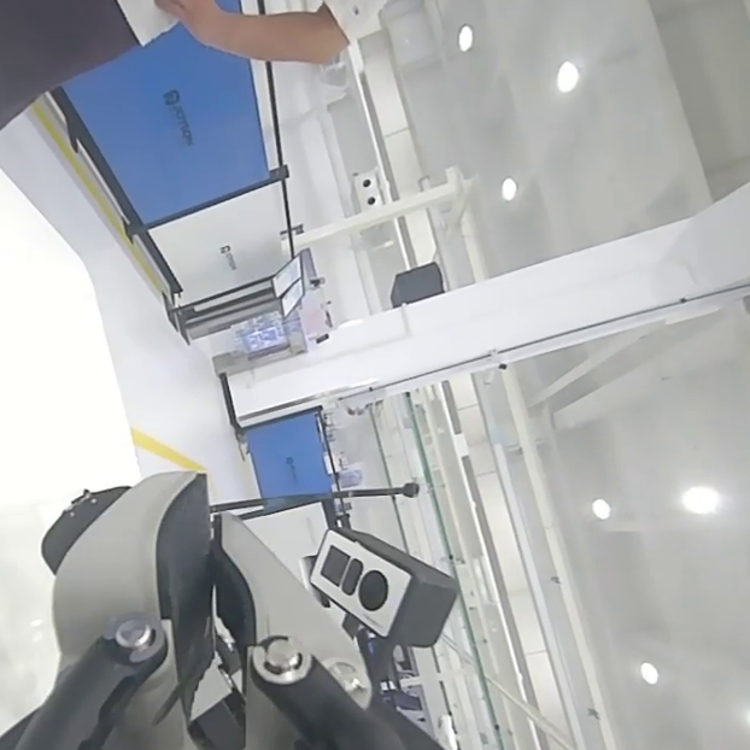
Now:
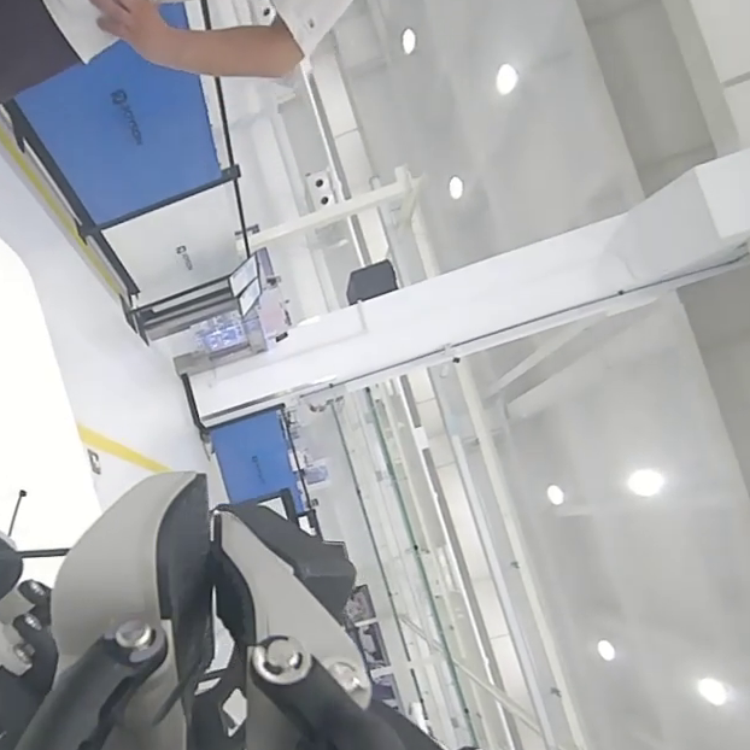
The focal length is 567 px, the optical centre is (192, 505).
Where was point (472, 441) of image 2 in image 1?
[514, 451]
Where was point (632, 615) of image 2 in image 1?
[679, 638]
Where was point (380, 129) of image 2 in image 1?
[433, 129]
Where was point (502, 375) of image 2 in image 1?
[549, 383]
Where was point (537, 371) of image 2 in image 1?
[589, 381]
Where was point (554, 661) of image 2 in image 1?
[592, 681]
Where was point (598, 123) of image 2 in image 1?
[663, 126]
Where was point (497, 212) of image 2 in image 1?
[551, 215]
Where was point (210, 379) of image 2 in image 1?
[248, 379]
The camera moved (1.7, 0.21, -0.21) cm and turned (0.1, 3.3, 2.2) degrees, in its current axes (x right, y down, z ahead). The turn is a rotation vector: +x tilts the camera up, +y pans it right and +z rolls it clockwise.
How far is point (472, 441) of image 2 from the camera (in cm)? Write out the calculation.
Match in image 1: (514, 451)
Lens distortion: small
With the camera's turn undone = (514, 451) rotated by (-0.1, -3.3, -2.2) degrees = (470, 442)
Shift in x = 470 − 472 = -2 px, too small to triangulate
Estimated depth ≈ 441.2 cm
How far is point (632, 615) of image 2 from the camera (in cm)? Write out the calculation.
Match in image 1: (679, 638)
Lens distortion: too large to triangulate
Estimated depth ≈ 338.4 cm
